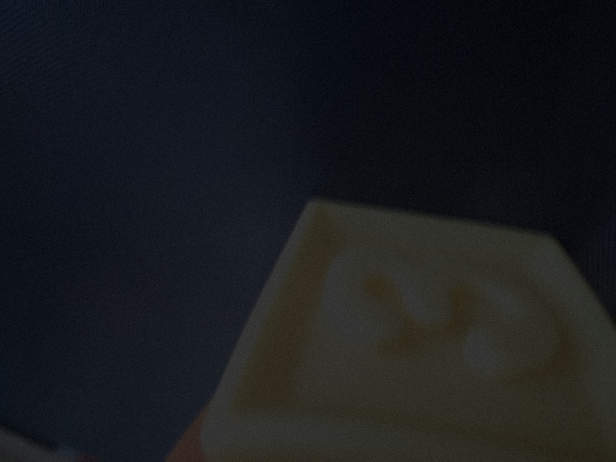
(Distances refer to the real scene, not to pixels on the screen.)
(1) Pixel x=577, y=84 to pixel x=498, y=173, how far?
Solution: 3.3 cm.
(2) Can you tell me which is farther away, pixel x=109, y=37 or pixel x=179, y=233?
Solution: Pixel x=179, y=233.
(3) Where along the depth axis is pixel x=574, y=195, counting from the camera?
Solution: 11.5 cm.
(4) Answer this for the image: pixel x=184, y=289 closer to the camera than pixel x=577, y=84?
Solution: No.
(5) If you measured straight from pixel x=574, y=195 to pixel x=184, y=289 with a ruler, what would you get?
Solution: 17.7 cm.
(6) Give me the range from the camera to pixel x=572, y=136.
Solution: 10.6 cm.
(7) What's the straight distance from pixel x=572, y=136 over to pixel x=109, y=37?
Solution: 16.2 cm.
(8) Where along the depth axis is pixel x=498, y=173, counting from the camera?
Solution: 11.7 cm.
